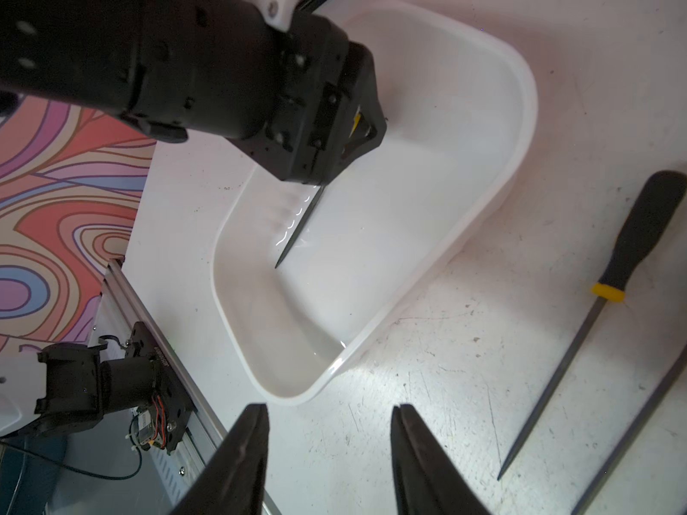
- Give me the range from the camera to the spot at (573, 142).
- around 0.177 m
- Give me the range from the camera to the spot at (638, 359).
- around 0.151 m
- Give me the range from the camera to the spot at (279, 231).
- around 0.294 m
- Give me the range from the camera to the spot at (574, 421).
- around 0.161 m
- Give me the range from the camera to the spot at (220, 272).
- around 0.260 m
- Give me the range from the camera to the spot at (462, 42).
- around 0.153 m
